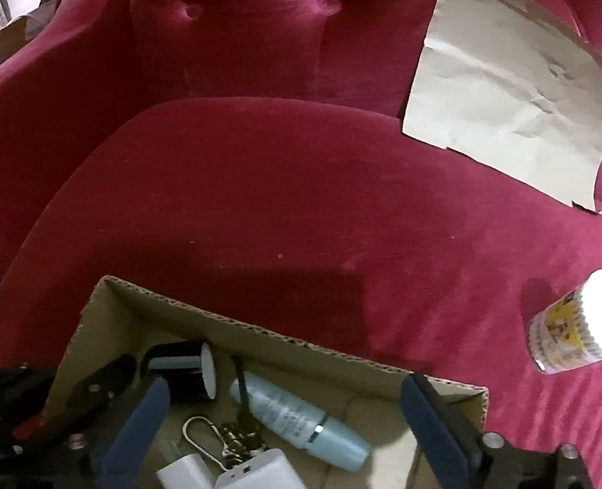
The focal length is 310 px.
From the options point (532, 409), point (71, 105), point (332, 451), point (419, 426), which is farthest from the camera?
point (71, 105)

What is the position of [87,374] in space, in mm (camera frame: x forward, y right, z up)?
(130, -121, -69)

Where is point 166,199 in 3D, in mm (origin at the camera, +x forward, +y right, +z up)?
(265, -124, 45)

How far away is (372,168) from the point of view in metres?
0.286

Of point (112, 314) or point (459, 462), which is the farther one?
point (112, 314)

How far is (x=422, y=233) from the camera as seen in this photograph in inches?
9.59

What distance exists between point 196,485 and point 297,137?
313mm

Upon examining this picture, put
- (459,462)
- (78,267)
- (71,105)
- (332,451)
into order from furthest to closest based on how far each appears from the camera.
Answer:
(71,105), (78,267), (332,451), (459,462)

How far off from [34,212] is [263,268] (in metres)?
0.298

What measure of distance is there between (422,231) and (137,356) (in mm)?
240

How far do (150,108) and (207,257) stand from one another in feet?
0.994

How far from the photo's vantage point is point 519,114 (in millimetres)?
282

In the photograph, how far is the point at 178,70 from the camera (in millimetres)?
375

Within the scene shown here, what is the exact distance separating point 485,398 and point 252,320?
0.498ft

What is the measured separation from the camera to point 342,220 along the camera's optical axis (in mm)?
250

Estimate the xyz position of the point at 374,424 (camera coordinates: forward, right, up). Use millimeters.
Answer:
(160, 47, -108)

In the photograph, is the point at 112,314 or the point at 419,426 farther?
the point at 112,314

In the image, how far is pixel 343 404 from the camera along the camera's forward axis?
0.167 m

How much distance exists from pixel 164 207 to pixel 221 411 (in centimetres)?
18.3

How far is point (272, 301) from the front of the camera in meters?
0.209

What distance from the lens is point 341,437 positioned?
13.6 centimetres

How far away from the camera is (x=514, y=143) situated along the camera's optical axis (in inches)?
11.61

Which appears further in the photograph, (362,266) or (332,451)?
(362,266)
